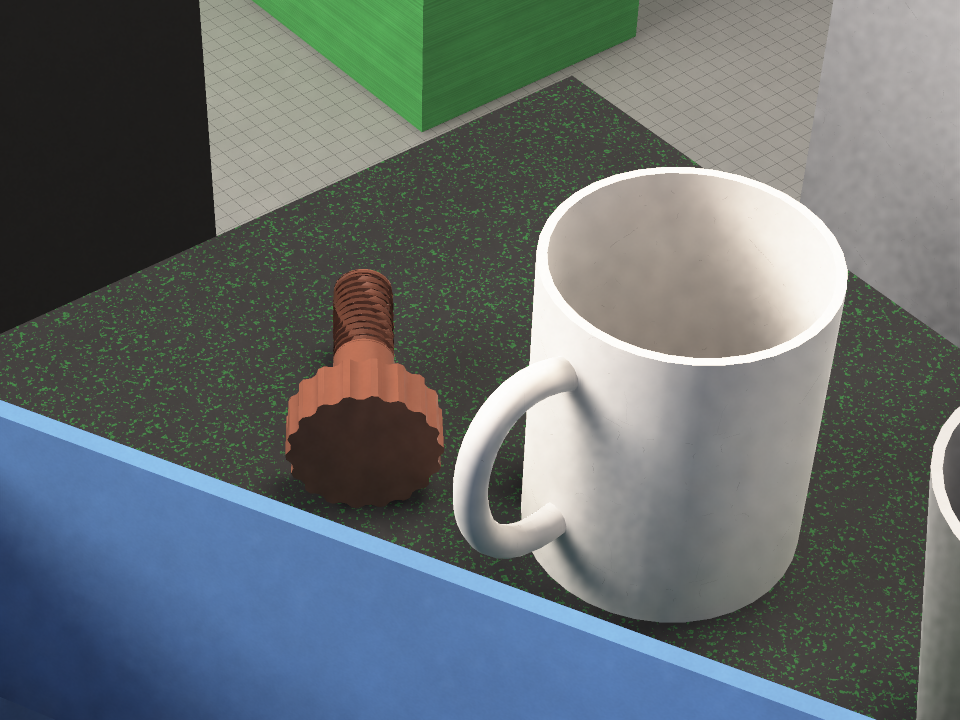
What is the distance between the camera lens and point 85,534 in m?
0.516

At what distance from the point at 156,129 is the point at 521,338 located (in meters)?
0.461

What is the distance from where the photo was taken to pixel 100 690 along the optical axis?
559mm

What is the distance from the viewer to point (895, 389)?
69.4 centimetres

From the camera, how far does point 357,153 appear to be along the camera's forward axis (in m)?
2.075

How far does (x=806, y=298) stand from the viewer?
1.991 feet

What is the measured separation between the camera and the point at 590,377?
1.849ft

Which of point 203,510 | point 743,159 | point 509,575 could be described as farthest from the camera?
point 743,159

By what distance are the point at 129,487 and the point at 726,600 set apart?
0.200 metres

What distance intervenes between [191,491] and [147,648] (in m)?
0.069

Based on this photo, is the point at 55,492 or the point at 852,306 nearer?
the point at 55,492

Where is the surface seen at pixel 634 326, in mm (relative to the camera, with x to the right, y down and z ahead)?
(48, -10, 646)

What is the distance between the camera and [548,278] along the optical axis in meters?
0.571

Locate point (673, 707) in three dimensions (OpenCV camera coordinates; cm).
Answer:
(4.3, 7.7, 45.9)

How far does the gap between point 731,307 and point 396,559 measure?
7.91 inches

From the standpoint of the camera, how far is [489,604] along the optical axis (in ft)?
1.524

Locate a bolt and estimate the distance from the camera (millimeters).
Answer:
(364, 408), 618 millimeters

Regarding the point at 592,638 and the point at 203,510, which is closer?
the point at 592,638
